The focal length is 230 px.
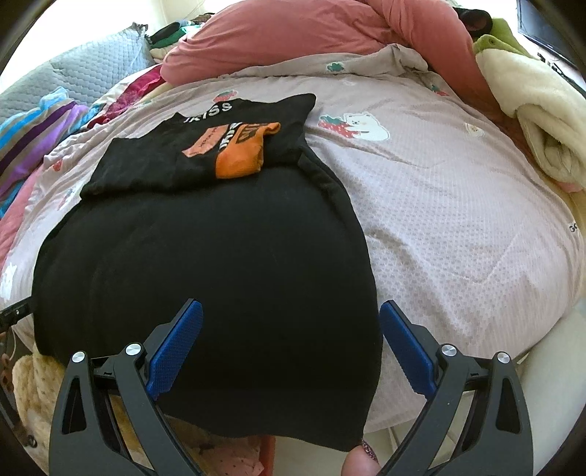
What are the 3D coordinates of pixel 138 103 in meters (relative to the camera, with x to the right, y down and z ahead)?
(-0.587, -0.525, 0.589)

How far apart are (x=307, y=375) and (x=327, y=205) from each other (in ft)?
0.391

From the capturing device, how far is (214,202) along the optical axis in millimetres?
191

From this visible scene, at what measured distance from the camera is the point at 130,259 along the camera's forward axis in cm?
16.0

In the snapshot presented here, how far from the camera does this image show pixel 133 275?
5.94 inches

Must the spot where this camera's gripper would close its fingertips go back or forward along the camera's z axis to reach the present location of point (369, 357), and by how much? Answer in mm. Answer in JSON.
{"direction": "back", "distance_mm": 20}

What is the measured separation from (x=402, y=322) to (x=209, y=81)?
0.707 metres

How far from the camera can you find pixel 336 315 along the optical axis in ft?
0.392

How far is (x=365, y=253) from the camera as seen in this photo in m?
0.135

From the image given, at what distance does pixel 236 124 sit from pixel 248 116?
63 millimetres

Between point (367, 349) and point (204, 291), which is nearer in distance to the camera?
point (367, 349)

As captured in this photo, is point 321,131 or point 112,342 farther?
point 321,131

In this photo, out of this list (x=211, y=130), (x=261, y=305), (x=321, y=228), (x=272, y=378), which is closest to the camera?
(x=272, y=378)

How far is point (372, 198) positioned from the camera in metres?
0.171

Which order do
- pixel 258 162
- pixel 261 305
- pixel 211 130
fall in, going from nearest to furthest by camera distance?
1. pixel 261 305
2. pixel 258 162
3. pixel 211 130

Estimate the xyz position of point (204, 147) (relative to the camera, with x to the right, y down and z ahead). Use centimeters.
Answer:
(-11.1, -11.9, 25.3)

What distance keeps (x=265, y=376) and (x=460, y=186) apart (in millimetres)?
237

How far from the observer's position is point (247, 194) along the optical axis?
191 mm

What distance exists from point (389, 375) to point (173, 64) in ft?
2.820

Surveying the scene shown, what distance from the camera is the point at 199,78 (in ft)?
1.627

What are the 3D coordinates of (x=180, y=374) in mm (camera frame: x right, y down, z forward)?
(-71, 85, 112)

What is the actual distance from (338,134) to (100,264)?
29.5cm

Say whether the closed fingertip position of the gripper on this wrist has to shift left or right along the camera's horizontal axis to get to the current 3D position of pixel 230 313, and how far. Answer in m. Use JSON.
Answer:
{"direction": "left", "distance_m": 0.038}

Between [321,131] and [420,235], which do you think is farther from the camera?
[321,131]

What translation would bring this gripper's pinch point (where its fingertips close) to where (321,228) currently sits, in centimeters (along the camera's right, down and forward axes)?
(2.0, -4.5, 2.4)

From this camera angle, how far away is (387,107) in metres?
0.290

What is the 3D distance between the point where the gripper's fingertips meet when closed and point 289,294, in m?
0.005
